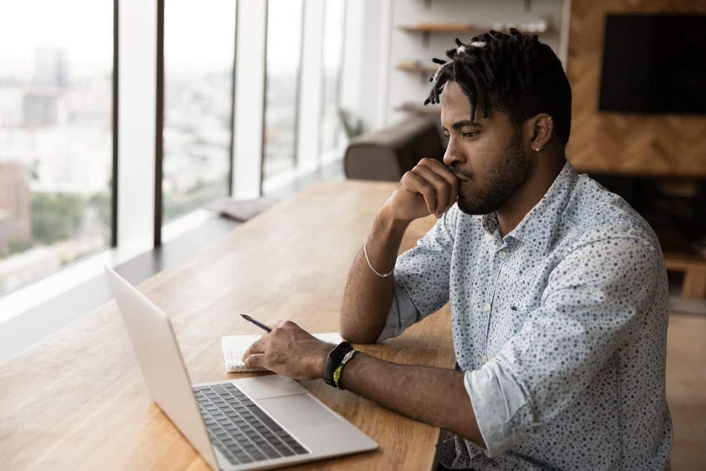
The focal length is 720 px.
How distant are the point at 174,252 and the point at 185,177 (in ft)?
3.62

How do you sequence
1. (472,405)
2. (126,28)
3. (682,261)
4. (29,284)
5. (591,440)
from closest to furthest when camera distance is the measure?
(472,405), (591,440), (29,284), (126,28), (682,261)

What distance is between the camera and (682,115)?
595 cm

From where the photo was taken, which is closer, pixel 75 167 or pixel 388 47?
pixel 75 167

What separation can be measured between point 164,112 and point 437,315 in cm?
169

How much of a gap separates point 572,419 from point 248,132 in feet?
11.1

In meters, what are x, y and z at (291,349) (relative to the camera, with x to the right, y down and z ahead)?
(-0.10, 0.19, 1.21)

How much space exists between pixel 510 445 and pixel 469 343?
436 millimetres

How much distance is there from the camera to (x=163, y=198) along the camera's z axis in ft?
9.59

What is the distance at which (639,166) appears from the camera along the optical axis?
6043 mm

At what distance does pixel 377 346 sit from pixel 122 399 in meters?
0.51

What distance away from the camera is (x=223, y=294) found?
1.69m

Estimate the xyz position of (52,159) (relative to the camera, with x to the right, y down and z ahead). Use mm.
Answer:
(-1139, -289, 2732)

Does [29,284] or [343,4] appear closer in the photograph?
[29,284]

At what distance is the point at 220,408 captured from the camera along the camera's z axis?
107 centimetres

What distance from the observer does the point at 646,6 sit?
230 inches

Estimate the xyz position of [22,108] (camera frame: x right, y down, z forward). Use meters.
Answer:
(-1.16, -0.45, 2.53)

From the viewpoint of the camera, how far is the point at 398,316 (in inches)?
57.8

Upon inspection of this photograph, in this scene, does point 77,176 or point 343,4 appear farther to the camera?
point 343,4

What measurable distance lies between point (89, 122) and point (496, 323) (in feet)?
6.50

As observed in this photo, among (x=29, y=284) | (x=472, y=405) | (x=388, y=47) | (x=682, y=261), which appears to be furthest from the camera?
(x=388, y=47)

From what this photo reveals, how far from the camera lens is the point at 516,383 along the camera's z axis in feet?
3.36

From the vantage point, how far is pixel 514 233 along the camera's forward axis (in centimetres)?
131
